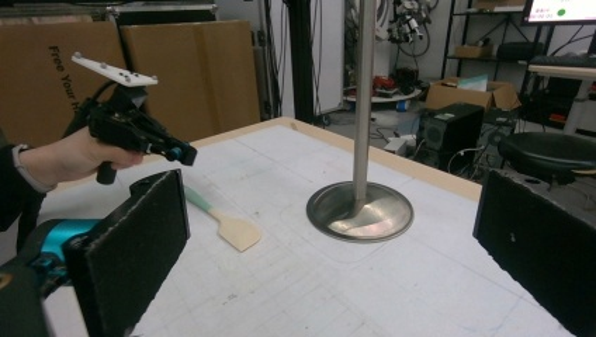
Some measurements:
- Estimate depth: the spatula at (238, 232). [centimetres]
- 40.0 cm
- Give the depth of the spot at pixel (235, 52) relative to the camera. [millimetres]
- 2062 mm
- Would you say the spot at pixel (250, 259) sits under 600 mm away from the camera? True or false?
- true
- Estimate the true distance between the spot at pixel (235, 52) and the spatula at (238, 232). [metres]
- 1.905 m
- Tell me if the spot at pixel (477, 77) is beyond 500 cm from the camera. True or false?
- false
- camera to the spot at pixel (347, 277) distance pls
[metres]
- 0.320 m
